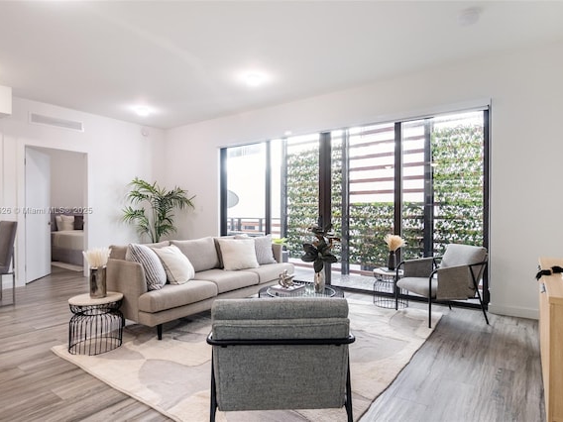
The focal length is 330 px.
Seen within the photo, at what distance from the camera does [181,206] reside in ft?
22.0

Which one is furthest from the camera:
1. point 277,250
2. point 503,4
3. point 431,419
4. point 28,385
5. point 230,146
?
point 230,146

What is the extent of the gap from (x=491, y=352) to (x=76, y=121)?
262 inches

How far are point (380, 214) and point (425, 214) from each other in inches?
23.4

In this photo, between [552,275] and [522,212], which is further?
[522,212]

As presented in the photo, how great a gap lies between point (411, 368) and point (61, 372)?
2.57 metres

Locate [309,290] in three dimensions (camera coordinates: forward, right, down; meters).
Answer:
(3.25, 0.28, 0.79)

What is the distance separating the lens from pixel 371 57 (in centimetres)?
367

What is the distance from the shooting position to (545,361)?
1812 millimetres

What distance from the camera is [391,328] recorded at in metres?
3.25

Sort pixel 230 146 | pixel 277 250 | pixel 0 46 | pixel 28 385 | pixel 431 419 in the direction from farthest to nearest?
pixel 230 146, pixel 277 250, pixel 0 46, pixel 28 385, pixel 431 419

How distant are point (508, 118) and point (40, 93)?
6.21m

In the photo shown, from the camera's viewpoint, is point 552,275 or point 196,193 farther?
point 196,193

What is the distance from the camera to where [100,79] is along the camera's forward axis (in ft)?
14.1

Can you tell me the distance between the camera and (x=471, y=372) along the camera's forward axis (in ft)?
7.80

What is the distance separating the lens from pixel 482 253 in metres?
3.37

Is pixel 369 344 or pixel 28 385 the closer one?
pixel 28 385

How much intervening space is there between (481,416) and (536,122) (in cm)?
305

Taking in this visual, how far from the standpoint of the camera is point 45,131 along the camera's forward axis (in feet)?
17.5

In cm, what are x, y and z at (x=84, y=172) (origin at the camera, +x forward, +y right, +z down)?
(590, -353, -68)

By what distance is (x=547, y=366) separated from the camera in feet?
5.40

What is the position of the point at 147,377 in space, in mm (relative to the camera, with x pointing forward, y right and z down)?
(2298, -939, 1168)

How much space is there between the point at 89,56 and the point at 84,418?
11.6 ft
